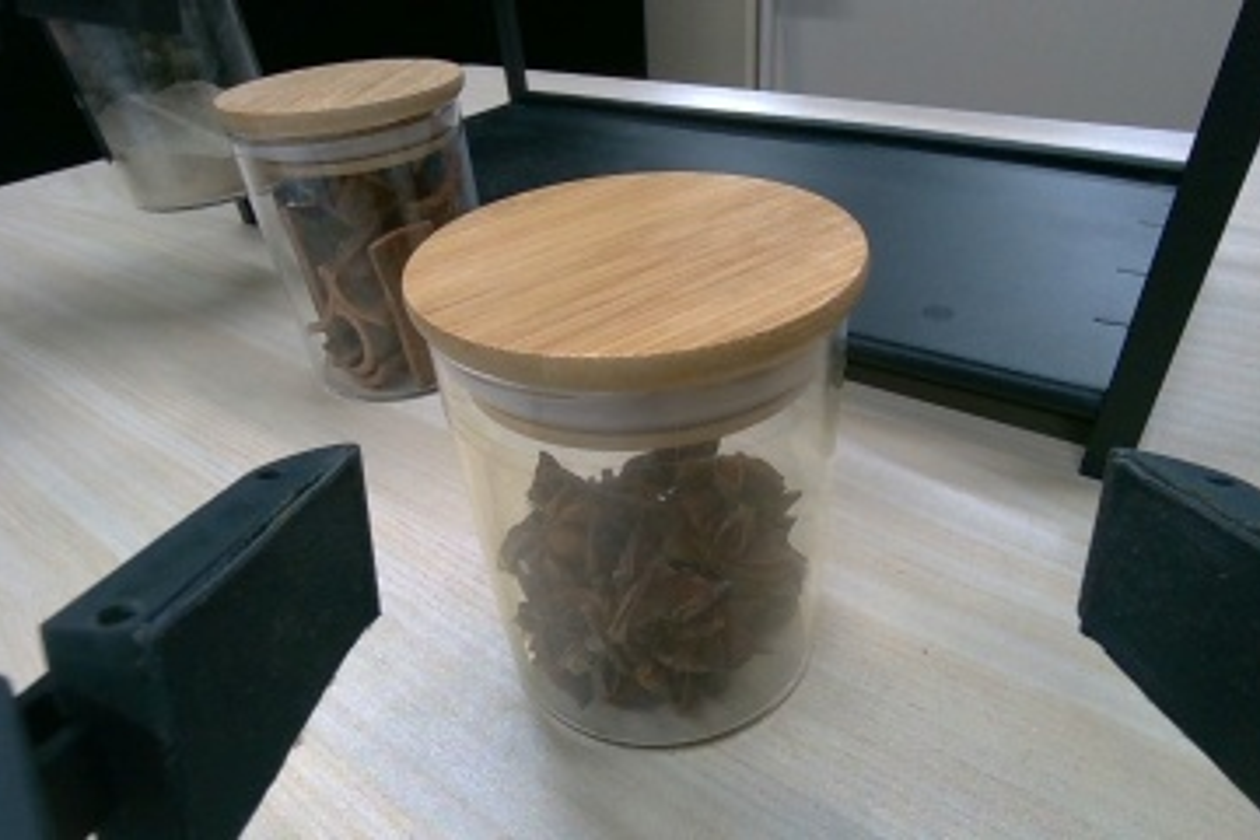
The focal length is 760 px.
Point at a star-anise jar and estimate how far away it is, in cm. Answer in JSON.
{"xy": [631, 302], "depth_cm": 9.8}
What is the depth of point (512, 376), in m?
0.092
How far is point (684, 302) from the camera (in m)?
0.097
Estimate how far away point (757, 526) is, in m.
0.113
